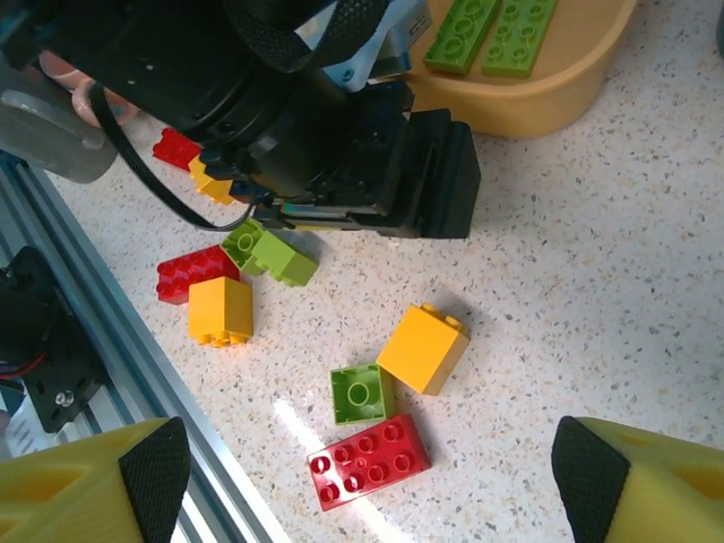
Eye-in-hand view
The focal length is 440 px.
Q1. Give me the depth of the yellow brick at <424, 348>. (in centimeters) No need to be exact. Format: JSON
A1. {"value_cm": 23}

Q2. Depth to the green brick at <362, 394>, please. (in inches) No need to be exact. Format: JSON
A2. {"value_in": 10}

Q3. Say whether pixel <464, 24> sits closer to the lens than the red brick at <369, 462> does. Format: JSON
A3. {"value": false}

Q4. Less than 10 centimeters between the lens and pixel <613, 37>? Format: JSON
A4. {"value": false}

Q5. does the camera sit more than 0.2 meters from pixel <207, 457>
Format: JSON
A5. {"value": true}

